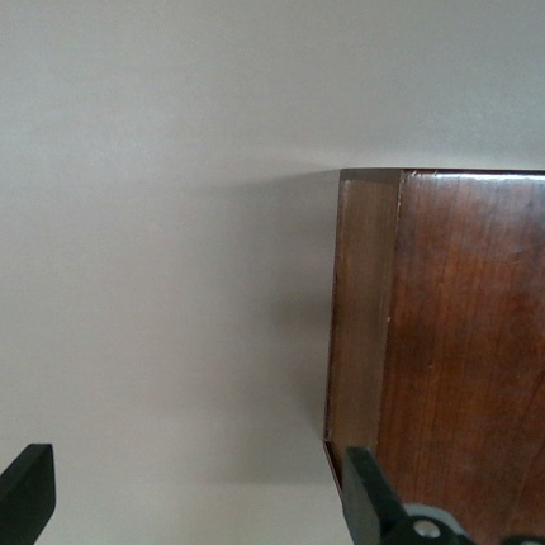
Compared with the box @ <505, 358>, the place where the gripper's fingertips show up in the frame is lower.
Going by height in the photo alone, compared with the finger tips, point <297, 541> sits lower.
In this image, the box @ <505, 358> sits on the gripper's right.
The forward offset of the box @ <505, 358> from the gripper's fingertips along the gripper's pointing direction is 220 millimetres.
